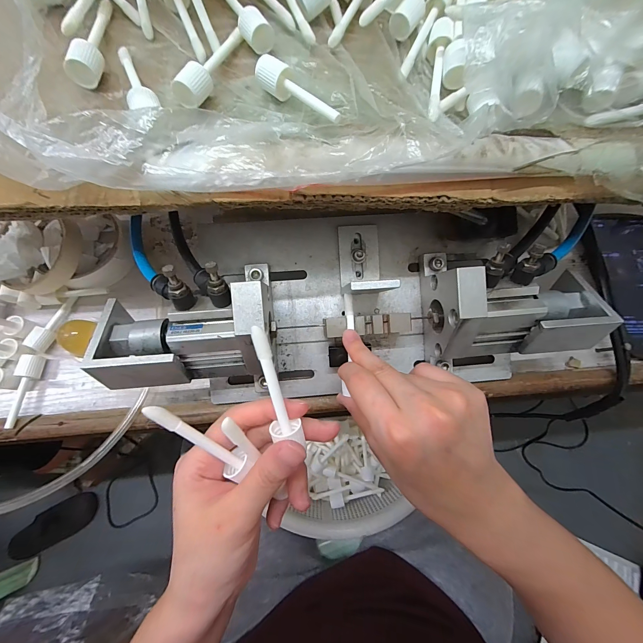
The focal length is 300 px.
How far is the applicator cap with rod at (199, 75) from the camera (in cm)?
19.9
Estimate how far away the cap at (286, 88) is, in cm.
19.1
